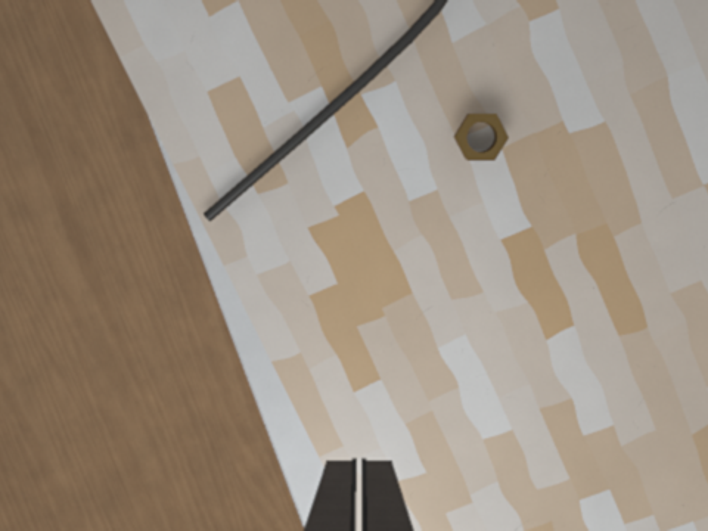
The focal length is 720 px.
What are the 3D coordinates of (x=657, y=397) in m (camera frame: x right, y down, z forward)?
(0.183, 0.080, 0.434)

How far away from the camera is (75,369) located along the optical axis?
1.35 meters

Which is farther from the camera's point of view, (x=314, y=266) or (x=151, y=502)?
(x=151, y=502)

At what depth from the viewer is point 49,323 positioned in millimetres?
1333

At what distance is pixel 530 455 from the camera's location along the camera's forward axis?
1.461ft

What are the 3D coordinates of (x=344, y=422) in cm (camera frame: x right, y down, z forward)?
(-0.6, 9.7, 44.7)

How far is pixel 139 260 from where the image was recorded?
130.2cm

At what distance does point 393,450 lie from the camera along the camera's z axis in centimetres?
44.9

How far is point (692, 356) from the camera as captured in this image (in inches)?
16.87

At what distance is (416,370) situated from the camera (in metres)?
0.44

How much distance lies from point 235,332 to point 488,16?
0.23 metres

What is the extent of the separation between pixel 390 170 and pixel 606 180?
124 mm

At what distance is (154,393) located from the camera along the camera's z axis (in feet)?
4.42

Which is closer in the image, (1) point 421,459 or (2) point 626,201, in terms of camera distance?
(2) point 626,201

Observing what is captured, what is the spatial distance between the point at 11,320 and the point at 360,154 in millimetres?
1127

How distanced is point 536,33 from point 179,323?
103.8 centimetres

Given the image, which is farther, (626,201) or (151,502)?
(151,502)
